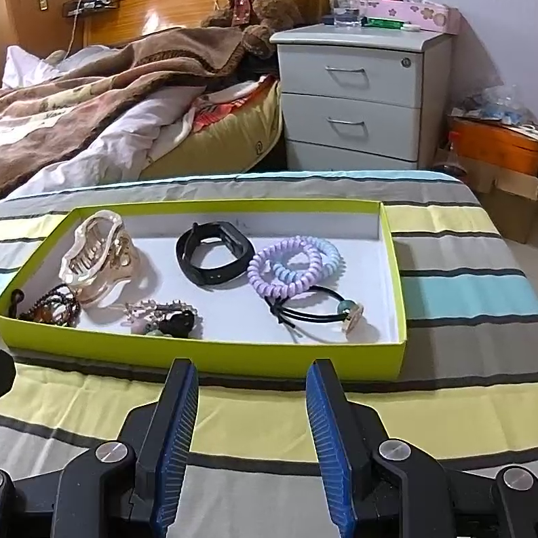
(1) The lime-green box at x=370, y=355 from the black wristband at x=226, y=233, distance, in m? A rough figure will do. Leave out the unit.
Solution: 0.16
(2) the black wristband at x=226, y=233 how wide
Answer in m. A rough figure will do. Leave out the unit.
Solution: 0.05
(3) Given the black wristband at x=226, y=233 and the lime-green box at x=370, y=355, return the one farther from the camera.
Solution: black wristband
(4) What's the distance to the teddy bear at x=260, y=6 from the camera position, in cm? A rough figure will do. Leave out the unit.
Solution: 103
